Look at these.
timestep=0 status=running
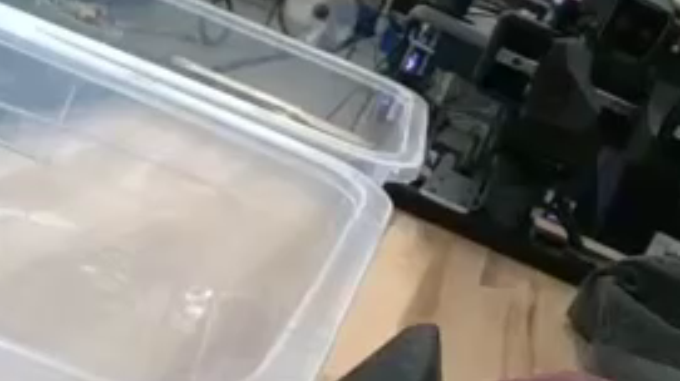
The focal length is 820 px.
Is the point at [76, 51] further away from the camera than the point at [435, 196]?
No.
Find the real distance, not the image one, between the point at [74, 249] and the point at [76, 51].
12.4 cm.
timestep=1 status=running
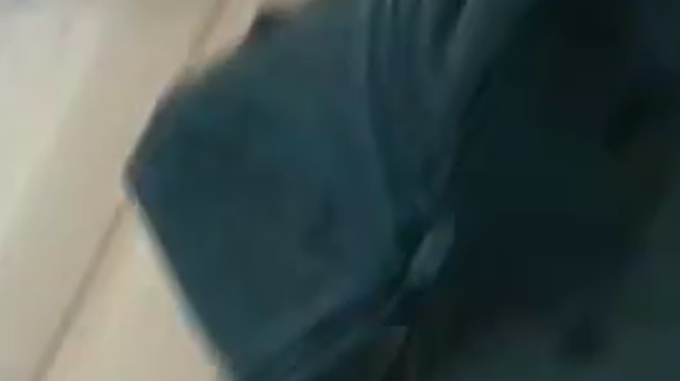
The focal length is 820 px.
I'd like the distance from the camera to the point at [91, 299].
32.3 cm.
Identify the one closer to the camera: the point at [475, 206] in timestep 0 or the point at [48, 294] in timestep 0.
The point at [48, 294] in timestep 0.
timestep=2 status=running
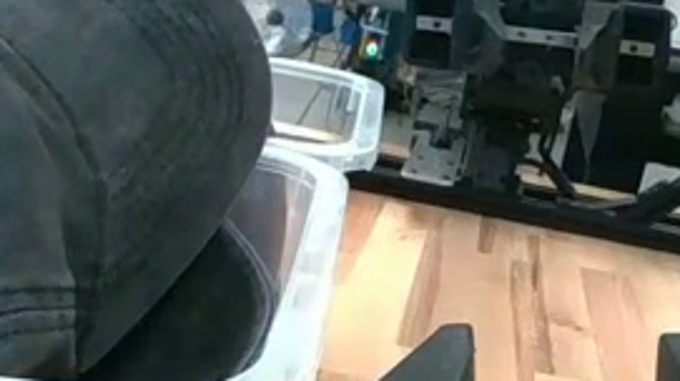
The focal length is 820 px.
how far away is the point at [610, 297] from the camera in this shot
58.0 cm.
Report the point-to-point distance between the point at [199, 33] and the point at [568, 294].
38.3 cm.
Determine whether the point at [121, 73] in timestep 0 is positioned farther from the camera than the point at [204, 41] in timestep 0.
No.
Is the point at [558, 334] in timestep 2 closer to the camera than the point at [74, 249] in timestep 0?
No.
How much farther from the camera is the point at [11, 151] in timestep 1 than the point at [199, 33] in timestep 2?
4.7 cm.
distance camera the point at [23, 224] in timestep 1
32.8 cm.
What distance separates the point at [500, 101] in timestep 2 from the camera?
67.5 cm.
